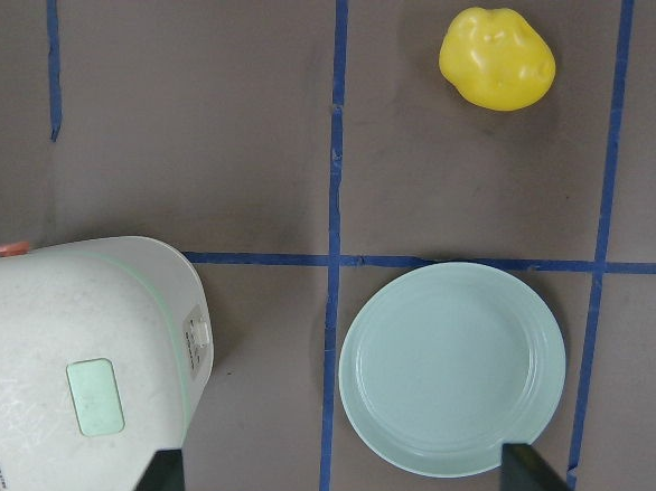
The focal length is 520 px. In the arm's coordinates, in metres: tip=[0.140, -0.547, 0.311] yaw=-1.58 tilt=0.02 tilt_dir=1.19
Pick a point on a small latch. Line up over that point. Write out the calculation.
Small latch: at (198, 337)
Going straight down, the gripper lands at: (319, 294)
Error right in the picture ≈ -0.095 m
Error up in the picture ≈ -0.018 m
Picture right, in the arm's axes = (cos(yaw), sin(yaw)) = (cos(-1.58), sin(-1.58)) = (-0.009, -1.000)
Picture up, in the arm's axes = (-sin(yaw), cos(yaw)) = (1.000, -0.009)
Move = error right × picture right + error up × picture up = -0.095 × (-0.009, -1.000) + (-0.018) × (1.000, -0.009) = (-0.017, 0.095) m
New position = tip + move = (0.140, -0.547) + (-0.017, 0.095) = (0.123, -0.452) m
Length of the move = √((-0.017)² + 0.095²) = 0.097 m
Lined up before moving (within 0.02 m)? 0.097 ≥ 0.02, so no
